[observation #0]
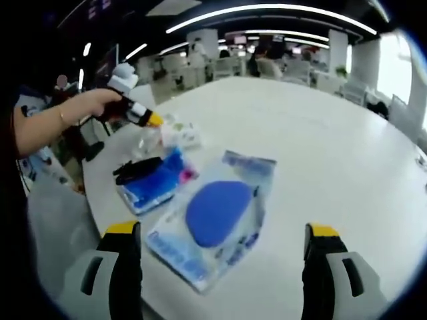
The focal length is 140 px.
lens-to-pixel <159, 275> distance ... 0.128m
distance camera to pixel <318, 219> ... 0.163m
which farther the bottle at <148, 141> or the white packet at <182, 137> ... the bottle
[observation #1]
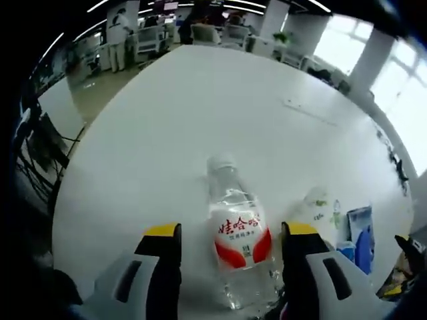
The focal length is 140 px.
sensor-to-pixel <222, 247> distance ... 0.096m
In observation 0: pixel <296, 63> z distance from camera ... 1.901m
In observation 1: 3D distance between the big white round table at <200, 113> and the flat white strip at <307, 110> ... 0.313m
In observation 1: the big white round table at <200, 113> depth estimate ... 0.247m
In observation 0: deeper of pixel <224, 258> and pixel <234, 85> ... pixel <234, 85>
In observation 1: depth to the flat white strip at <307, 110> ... 0.353m
